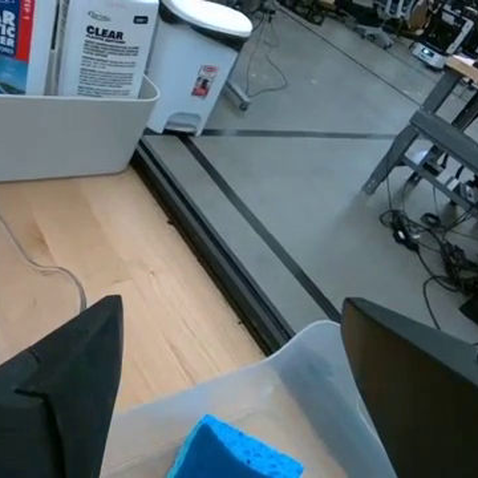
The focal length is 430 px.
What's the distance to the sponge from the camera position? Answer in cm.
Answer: Somewhere near 20.5 centimetres.
